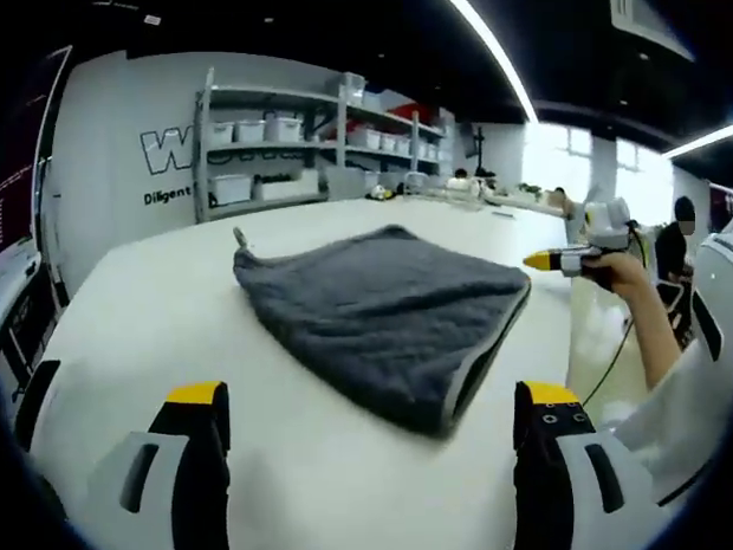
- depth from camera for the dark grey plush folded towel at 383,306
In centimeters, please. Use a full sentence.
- The dark grey plush folded towel at 383,306 appears at a camera distance of 25.6 centimeters.
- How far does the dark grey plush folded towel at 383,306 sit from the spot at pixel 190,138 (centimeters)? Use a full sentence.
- The vector from the spot at pixel 190,138 to the dark grey plush folded towel at 383,306 has a length of 278.5 centimeters.
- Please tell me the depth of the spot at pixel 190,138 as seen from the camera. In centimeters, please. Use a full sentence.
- From the viewpoint of this photo, the spot at pixel 190,138 is 181.6 centimeters away.
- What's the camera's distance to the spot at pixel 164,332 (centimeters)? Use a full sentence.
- Along the camera's viewing axis, the spot at pixel 164,332 is 21.7 centimeters out.
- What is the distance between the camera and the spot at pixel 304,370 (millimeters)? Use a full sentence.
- In this image, the depth of the spot at pixel 304,370 is roughly 191 millimeters.
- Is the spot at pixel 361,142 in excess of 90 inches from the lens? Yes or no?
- yes
